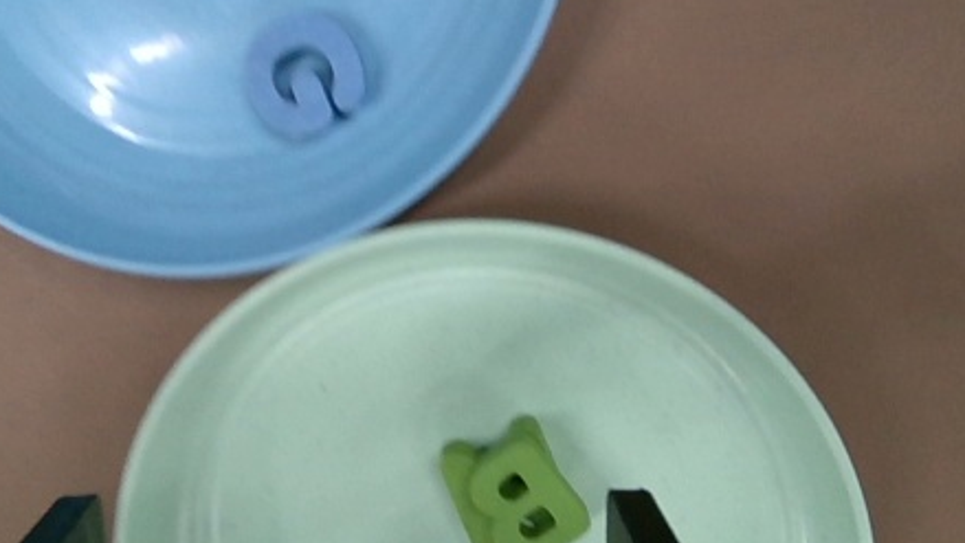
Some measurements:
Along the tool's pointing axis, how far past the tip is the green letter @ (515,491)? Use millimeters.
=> 60 millimeters
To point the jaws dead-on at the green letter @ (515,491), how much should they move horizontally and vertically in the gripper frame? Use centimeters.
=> Right 3.8 centimeters; down 2.7 centimeters
